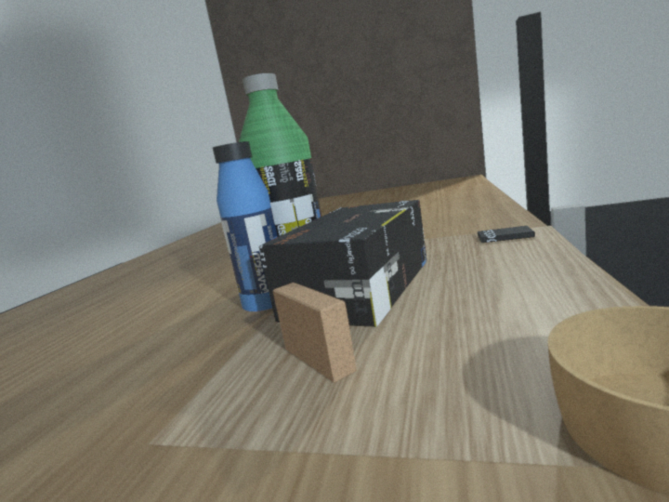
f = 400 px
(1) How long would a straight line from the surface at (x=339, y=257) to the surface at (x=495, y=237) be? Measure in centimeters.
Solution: 22 cm.
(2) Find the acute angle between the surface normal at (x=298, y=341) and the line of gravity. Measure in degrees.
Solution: 90°.
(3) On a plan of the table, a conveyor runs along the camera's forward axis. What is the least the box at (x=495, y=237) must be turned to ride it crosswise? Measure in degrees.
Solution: 12°.
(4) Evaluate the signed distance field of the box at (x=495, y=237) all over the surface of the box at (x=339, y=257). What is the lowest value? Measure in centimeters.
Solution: 7 cm.
